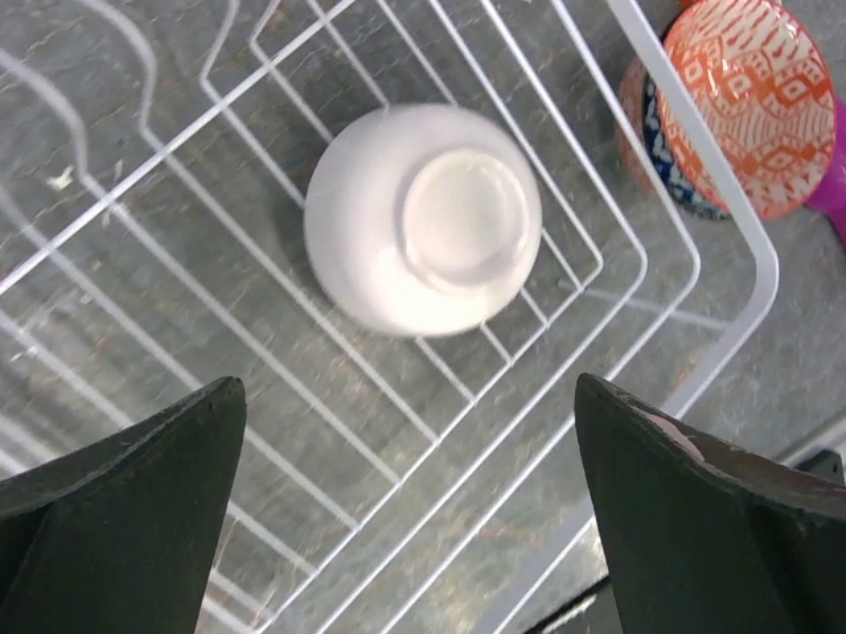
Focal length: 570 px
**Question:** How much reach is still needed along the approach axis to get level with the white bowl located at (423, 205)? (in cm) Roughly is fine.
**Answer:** 10 cm

